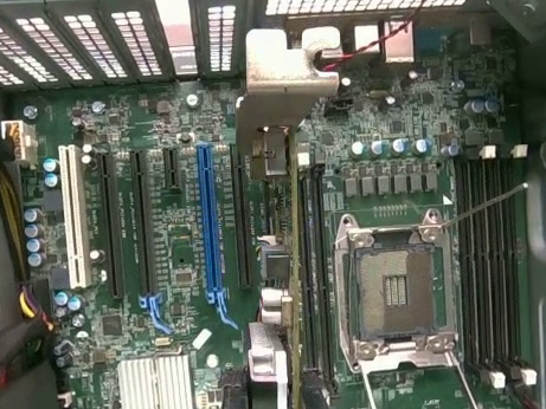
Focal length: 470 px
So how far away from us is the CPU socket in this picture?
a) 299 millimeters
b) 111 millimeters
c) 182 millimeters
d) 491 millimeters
a
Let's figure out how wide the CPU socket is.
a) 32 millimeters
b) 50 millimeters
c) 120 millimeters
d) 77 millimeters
d
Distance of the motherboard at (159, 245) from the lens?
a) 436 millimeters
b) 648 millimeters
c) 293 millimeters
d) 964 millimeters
c
